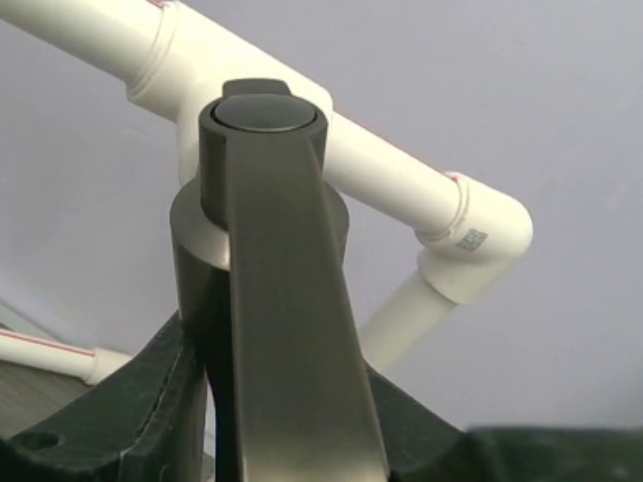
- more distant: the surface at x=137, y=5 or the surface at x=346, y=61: The surface at x=346, y=61.
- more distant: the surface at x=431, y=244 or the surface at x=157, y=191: The surface at x=157, y=191.
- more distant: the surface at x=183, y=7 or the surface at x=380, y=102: The surface at x=380, y=102.
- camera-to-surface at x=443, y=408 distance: 607 mm.
